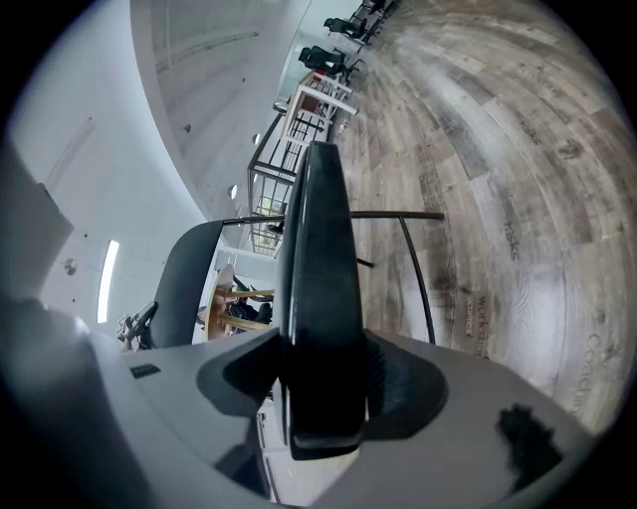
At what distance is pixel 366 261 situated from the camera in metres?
0.72

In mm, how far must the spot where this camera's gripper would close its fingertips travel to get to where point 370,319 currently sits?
637

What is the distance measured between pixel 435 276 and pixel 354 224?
2.029 feet

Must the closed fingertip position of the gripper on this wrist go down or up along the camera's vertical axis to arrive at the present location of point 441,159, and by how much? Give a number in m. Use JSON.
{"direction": "up", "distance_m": 0.427}

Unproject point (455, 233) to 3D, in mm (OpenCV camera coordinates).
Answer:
(420, -70, 374)

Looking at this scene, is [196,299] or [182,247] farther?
[182,247]

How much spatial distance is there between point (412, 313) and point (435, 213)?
0.36 m

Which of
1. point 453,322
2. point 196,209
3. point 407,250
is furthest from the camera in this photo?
point 196,209

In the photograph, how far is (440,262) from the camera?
0.41m

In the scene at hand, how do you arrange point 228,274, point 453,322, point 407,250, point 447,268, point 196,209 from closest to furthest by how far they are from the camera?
point 453,322
point 447,268
point 407,250
point 228,274
point 196,209

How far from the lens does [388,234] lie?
0.66 m

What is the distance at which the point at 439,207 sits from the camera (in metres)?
0.43

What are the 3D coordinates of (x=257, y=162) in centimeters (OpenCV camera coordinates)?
(-86.5, -125.4, 173.3)

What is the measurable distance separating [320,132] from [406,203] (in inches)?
115.22

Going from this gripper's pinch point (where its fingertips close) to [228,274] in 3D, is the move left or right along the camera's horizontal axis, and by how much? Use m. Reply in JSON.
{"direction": "left", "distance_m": 0.562}

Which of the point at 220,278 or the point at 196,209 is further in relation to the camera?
the point at 196,209

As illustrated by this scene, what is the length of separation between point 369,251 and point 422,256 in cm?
30.3

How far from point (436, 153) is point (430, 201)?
222mm

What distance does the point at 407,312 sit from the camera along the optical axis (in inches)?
18.93

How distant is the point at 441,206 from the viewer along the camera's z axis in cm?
42.7

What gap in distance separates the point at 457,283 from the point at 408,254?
0.22 m

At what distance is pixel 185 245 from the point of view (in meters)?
0.40

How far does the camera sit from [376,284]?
26.11 inches

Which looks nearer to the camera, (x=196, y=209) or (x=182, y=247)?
(x=182, y=247)

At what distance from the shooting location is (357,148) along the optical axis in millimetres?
1123

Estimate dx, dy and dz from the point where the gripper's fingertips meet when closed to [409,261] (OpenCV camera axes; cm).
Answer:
(34.4, -2.8, 41.7)

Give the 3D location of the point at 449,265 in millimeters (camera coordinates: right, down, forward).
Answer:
(394, 33, 378)
